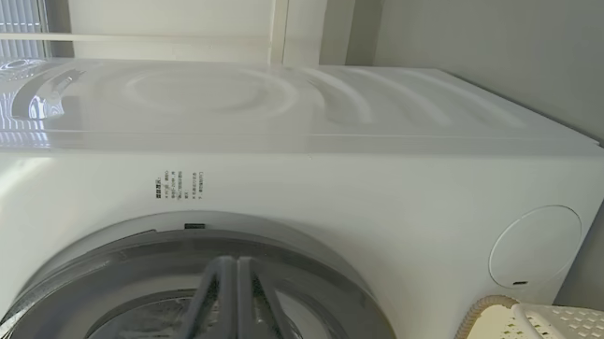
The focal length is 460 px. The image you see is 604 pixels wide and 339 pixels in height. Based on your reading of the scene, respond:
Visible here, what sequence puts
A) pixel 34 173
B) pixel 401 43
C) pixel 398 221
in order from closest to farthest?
pixel 34 173 → pixel 398 221 → pixel 401 43

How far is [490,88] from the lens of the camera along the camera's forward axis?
27.28 inches

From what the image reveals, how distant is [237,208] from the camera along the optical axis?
0.41 meters

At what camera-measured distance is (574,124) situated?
0.55 meters

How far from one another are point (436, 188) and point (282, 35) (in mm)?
702

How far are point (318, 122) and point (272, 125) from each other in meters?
0.05

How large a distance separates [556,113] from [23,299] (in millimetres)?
604

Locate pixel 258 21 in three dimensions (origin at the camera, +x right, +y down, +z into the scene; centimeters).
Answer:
(-10.5, -35.2, 111.0)

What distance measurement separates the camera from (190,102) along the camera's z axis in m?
0.49

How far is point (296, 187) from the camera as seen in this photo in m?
0.41

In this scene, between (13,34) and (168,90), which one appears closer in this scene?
(168,90)

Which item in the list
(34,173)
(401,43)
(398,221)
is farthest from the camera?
(401,43)

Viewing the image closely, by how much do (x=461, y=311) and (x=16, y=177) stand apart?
0.48 metres

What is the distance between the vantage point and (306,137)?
43.4cm

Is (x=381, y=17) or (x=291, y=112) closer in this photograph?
(x=291, y=112)

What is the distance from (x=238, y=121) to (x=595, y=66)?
37.7 cm

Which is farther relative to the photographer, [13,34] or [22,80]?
[13,34]

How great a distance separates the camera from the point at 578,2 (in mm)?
558

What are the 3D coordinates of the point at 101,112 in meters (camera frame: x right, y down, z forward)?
(-0.204, -0.059, 0.447)

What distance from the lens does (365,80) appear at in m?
0.62

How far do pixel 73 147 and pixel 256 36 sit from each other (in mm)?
818

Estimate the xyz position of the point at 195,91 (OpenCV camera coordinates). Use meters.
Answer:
(-0.125, -0.093, 0.534)

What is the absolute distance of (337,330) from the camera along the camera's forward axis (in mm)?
463
